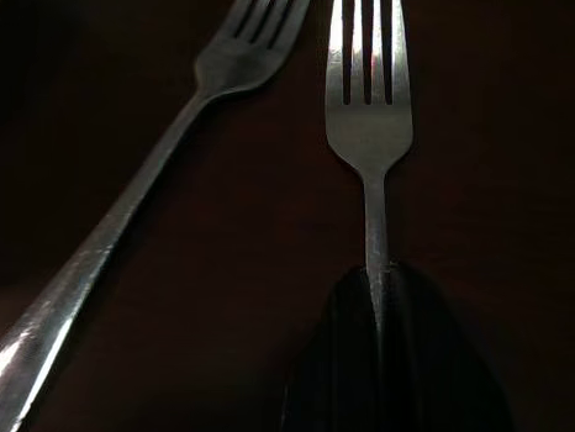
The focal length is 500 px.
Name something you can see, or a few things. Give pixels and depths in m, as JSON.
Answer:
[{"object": "fork", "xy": [369, 112], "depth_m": 0.121}]

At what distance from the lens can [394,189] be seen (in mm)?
113

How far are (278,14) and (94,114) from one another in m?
0.053

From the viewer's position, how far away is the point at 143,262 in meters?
0.102

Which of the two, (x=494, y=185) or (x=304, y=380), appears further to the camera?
(x=494, y=185)

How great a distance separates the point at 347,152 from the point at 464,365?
2.21 inches

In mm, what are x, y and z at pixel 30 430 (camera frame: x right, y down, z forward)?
(-47, 39, 94)

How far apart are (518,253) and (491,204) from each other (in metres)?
0.012

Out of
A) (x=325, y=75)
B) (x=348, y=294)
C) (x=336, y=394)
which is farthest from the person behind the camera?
(x=325, y=75)

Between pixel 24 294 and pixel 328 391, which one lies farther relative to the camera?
pixel 24 294

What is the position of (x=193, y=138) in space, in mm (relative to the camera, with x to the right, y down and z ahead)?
(-21, -18, 116)

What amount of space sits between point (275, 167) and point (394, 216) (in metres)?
0.028

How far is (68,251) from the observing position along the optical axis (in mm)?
103

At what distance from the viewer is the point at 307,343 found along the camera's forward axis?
0.273 feet

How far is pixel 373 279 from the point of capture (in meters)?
0.102

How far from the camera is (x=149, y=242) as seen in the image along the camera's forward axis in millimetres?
105

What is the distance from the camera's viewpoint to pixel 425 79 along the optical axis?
11.9 centimetres

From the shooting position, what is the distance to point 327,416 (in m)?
0.065
